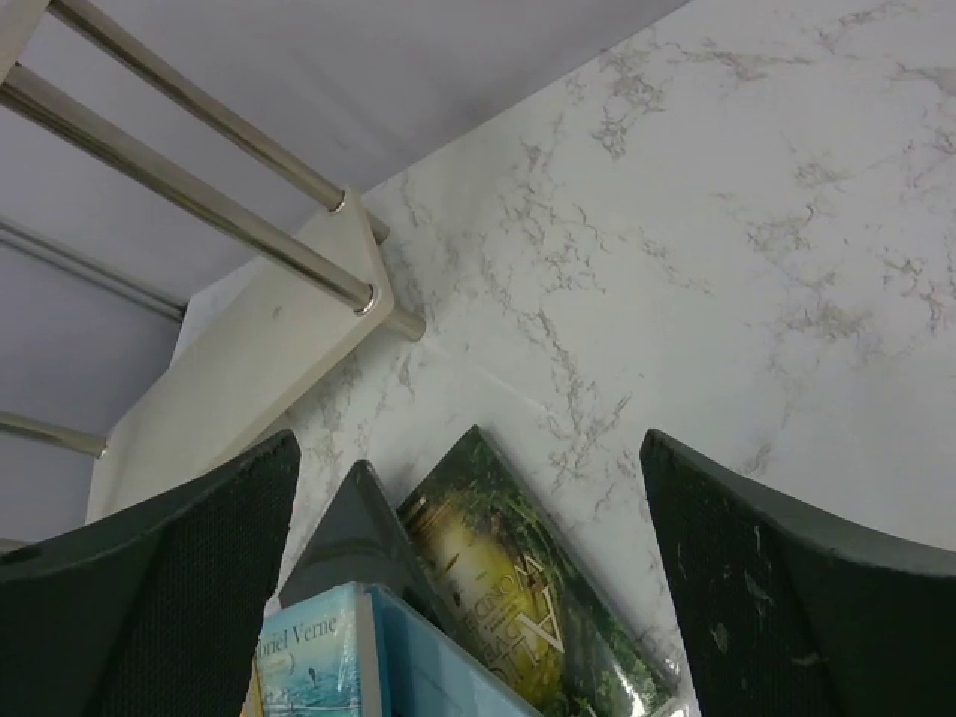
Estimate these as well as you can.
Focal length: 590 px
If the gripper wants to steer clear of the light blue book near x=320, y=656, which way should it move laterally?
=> right
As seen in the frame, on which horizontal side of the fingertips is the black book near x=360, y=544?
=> left
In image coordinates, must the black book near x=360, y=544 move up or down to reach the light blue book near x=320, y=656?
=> down
